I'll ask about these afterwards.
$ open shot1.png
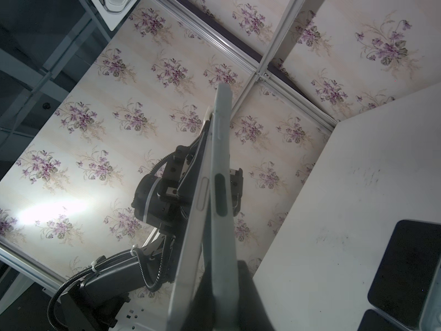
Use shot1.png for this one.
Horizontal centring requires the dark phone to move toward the left.
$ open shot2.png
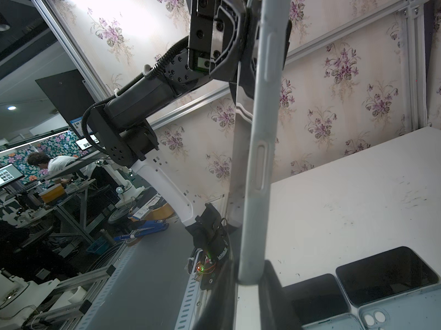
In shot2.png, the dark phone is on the right.
